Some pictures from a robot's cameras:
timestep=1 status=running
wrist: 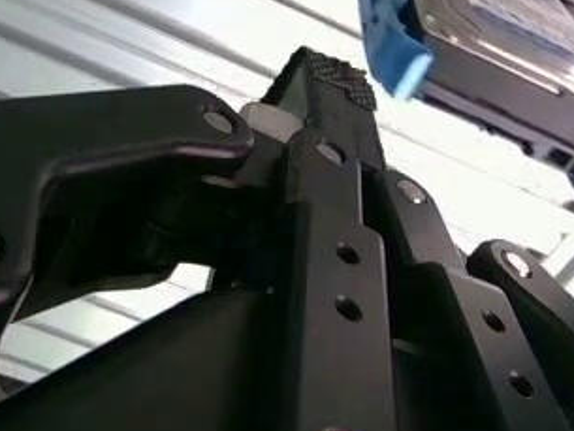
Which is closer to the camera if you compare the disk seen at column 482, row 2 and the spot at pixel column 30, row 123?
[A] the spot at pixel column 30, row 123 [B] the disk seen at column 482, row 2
[A] the spot at pixel column 30, row 123
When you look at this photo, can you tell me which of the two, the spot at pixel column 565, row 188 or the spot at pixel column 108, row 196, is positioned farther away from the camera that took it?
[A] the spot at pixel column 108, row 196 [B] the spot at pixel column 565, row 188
[B] the spot at pixel column 565, row 188
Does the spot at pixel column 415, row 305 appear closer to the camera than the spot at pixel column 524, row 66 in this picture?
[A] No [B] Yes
[B] Yes
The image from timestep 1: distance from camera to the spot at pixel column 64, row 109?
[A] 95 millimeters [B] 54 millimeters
[A] 95 millimeters
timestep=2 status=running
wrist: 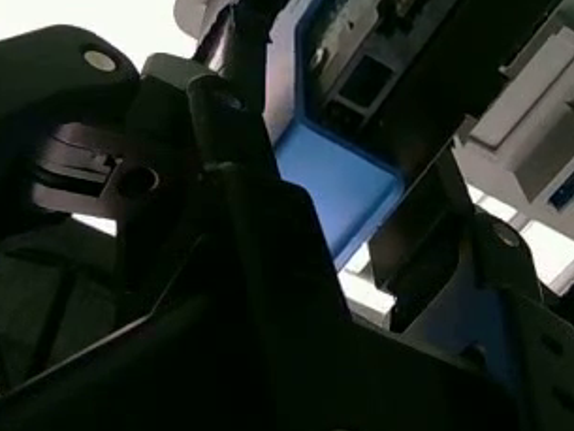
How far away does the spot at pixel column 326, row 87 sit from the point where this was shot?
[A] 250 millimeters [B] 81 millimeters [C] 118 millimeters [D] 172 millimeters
[C] 118 millimeters
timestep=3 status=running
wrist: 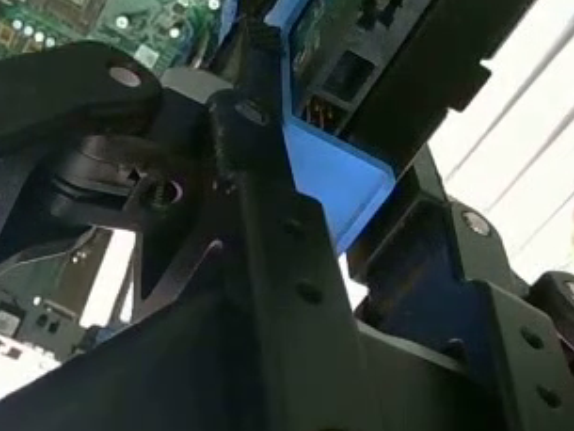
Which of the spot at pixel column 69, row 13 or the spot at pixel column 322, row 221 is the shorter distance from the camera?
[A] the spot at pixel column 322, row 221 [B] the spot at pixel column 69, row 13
[A] the spot at pixel column 322, row 221
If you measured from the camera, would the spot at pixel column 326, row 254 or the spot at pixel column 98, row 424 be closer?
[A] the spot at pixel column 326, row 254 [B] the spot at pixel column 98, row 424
[B] the spot at pixel column 98, row 424
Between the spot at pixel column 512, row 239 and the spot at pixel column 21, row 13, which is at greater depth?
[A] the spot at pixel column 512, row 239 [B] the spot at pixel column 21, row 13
[A] the spot at pixel column 512, row 239
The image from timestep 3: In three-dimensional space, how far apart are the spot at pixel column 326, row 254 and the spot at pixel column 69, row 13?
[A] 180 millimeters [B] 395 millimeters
[B] 395 millimeters
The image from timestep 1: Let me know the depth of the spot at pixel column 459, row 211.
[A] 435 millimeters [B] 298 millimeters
[A] 435 millimeters
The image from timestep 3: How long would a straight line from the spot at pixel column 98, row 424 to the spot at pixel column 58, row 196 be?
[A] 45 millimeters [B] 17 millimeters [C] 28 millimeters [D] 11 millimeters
[A] 45 millimeters
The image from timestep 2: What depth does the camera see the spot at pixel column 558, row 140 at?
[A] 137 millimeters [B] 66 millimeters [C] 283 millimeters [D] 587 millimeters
[C] 283 millimeters
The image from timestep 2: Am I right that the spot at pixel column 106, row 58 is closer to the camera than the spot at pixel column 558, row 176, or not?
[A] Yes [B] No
[A] Yes
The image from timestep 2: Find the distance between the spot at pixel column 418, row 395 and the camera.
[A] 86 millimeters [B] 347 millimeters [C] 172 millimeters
[A] 86 millimeters
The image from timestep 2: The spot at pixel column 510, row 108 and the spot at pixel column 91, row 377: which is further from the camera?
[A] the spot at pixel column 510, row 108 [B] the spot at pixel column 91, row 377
[A] the spot at pixel column 510, row 108
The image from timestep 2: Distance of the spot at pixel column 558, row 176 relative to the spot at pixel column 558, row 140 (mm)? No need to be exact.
15 millimeters.
